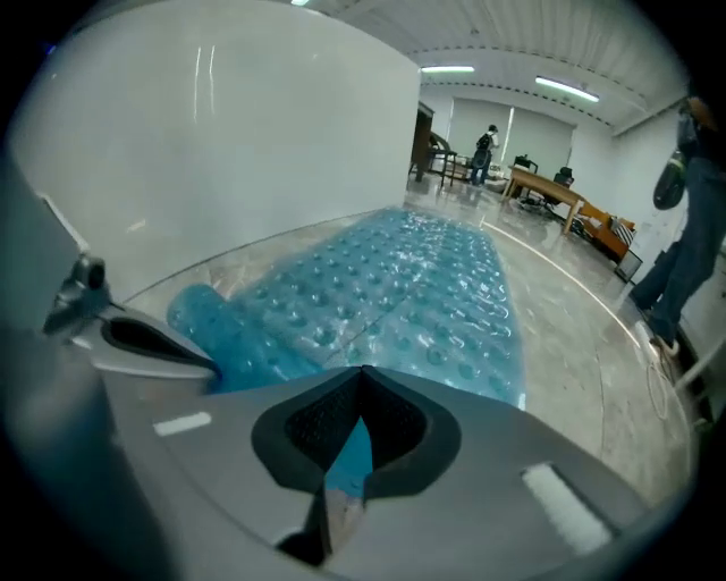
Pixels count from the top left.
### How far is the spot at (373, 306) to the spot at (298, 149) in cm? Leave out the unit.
38.5

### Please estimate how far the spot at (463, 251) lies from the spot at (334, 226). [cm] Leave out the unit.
34.8

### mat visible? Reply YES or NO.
YES

